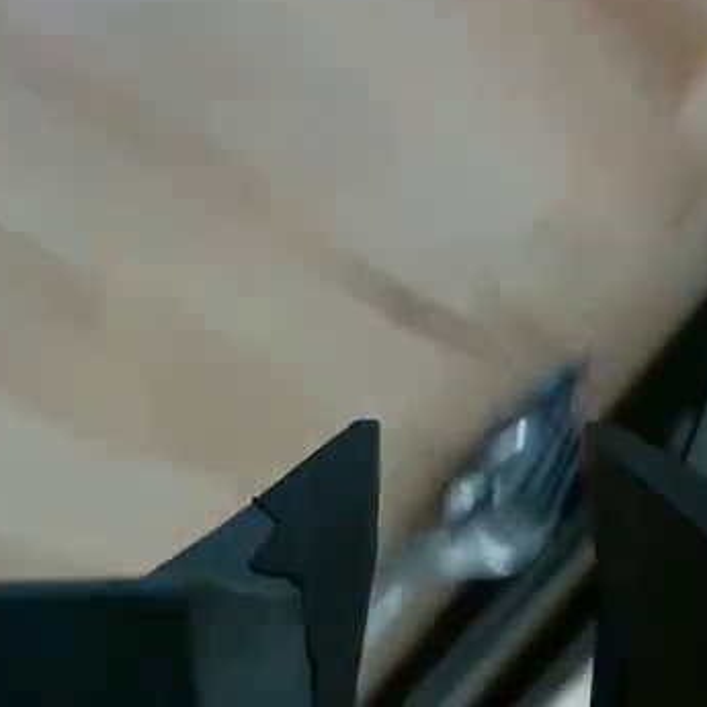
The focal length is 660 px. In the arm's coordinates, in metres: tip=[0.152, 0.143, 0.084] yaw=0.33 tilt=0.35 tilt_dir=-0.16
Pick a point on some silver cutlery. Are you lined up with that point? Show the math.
Silver cutlery: pixel (507, 482)
Going straight down, the gripper lands at: (373, 247)
Gap right in the image ≈ 0.045 m
Gap up in the image ≈ -0.095 m
Image right, in the arm's axes = (cos(yaw), sin(yaw)) = (cos(0.33), sin(0.33)) = (0.946, 0.324)
Image up, in the arm's axes = (-sin(yaw), cos(yaw)) = (-0.324, 0.946)
Move = gap right × image right + gap up × image up = 0.045 × (0.946, 0.324) + (-0.095) × (-0.324, 0.946) = (0.073, -0.075) m
New position = tip + move = (0.152, 0.143) + (0.073, -0.075) = (0.225, 0.068) m
Distance to move = √(0.073² + (-0.075)²) = 0.105 m
Lined up (within 0.02 m)? 0.105 ≥ 0.02, so no
